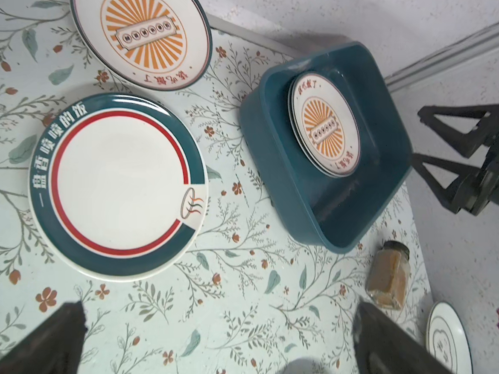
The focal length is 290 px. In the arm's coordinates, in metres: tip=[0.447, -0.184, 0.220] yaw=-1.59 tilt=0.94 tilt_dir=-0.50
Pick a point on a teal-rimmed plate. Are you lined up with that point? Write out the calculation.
Teal-rimmed plate: at (118, 177)
Spot straight below the gripper: (88, 282)
Gap right in the picture ≈ 0.016 m
Gap up in the picture ≈ 0.096 m
Picture right, in the arm's axes = (cos(yaw), sin(yaw)) = (cos(-1.59), sin(-1.59)) = (-0.019, -1.000)
Picture up, in the arm's axes = (-sin(yaw), cos(yaw)) = (1.000, -0.019)
Move = gap right × picture right + gap up × picture up = 0.016 × (-0.019, -1.000) + 0.096 × (1.000, -0.019) = (0.096, -0.018) m
Target = tip + move = (0.447, -0.184) + (0.096, -0.018) = (0.543, -0.202) m
Distance to move = √(0.096² + (-0.018)²) = 0.098 m
Lined up (within 0.02 m)? 0.098 ≥ 0.02, so no
